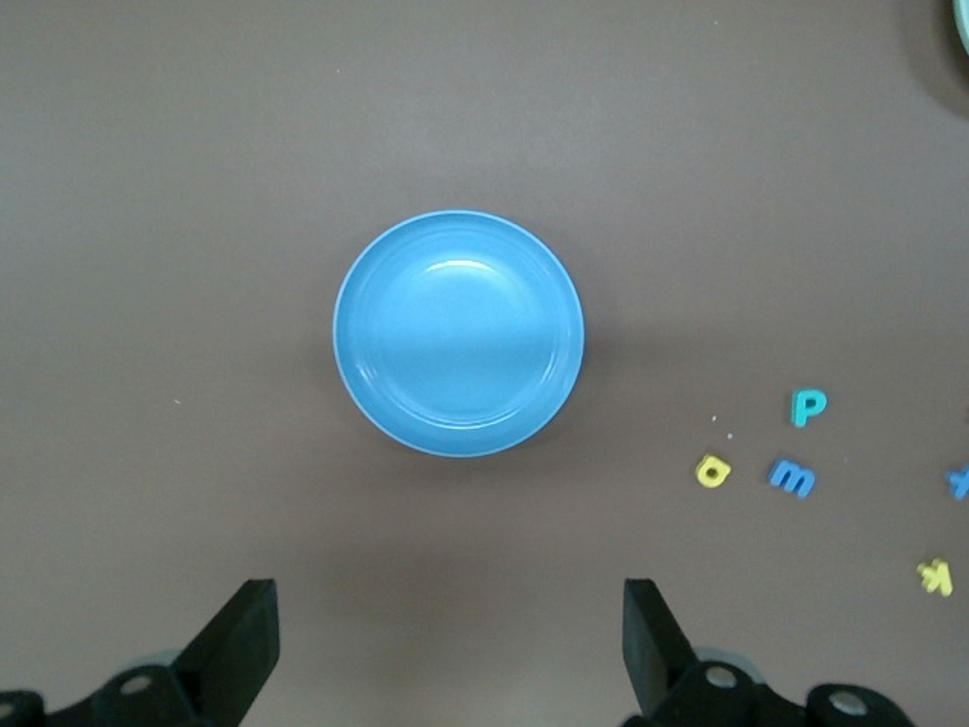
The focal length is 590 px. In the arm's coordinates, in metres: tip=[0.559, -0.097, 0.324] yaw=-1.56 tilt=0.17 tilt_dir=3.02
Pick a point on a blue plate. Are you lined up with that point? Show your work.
Blue plate: at (458, 335)
Going straight down, the gripper lands at: (485, 343)
Error right in the picture ≈ -0.022 m
Error up in the picture ≈ 0.007 m
Picture right, in the arm's axes = (cos(yaw), sin(yaw)) = (cos(-1.56), sin(-1.56)) = (0.011, -1.000)
Picture up, in the arm's axes = (-sin(yaw), cos(yaw)) = (1.000, 0.011)
Move = error right × picture right + error up × picture up = -0.022 × (0.011, -1.000) + 0.007 × (1.000, 0.011) = (0.007, 0.022) m
New position = tip + move = (0.559, -0.097) + (0.007, 0.022) = (0.566, -0.075) m
Length of the move = √(0.007² + 0.022²) = 0.023 m
Lined up (within 0.02 m)? 0.023 ≥ 0.02, so no
